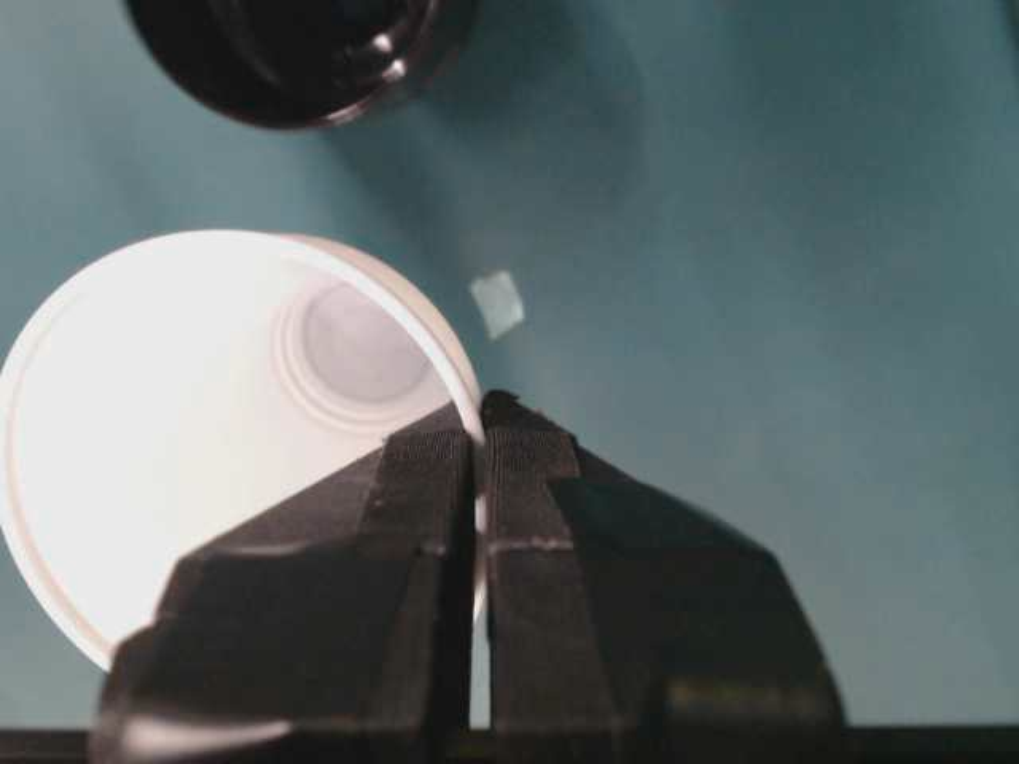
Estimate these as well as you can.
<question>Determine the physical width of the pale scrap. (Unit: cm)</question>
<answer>About 1.3 cm</answer>
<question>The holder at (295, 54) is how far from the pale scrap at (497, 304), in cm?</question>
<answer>About 8.8 cm</answer>
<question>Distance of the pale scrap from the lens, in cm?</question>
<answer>About 29.6 cm</answer>
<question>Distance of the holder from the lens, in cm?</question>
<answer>About 26.6 cm</answer>
